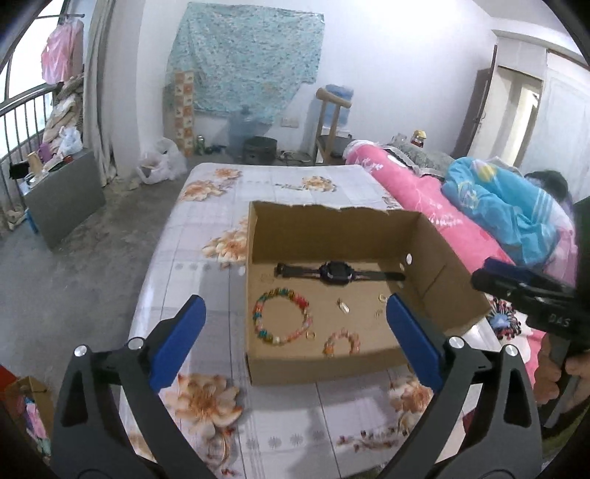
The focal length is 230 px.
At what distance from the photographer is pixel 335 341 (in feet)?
0.92

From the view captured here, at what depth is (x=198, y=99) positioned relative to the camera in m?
1.65

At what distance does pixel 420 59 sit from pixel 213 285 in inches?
105.29

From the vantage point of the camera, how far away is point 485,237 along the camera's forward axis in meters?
0.52

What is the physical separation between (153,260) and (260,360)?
11.50 inches

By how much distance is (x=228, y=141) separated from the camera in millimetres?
1969

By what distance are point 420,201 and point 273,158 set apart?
145.2 centimetres

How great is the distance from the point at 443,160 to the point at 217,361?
3.863ft

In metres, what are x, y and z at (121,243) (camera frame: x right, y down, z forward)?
(-0.920, 0.048, 0.927)

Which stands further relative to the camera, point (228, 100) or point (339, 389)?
point (228, 100)

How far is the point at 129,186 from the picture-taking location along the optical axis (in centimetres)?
132.8

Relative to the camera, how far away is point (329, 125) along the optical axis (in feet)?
6.15

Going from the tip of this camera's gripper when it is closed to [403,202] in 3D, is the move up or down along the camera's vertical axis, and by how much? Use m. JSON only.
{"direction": "up", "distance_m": 0.131}

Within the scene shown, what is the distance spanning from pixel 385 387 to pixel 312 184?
21.64 inches

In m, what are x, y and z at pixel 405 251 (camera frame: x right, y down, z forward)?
(0.215, 0.034, 0.413)

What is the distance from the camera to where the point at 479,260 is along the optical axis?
0.41m

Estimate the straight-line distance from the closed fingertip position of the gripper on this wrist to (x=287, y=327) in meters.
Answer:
0.18

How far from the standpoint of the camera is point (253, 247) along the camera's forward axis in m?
0.36

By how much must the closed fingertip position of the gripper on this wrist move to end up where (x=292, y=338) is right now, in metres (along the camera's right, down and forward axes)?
(-0.005, 0.101, 0.145)

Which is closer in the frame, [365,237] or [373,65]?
[365,237]

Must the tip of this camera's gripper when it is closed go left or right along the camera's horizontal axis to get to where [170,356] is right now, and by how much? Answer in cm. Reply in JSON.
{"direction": "left", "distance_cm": 4.9}

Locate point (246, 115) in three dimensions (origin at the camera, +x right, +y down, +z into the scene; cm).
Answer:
(-45.2, -107.2, 180.3)

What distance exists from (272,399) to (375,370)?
133 mm

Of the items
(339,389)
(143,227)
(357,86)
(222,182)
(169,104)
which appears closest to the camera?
(339,389)

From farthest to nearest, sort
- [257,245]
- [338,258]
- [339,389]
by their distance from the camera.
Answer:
[338,258]
[257,245]
[339,389]

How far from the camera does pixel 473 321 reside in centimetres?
20.4

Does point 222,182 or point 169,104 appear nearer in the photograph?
point 222,182
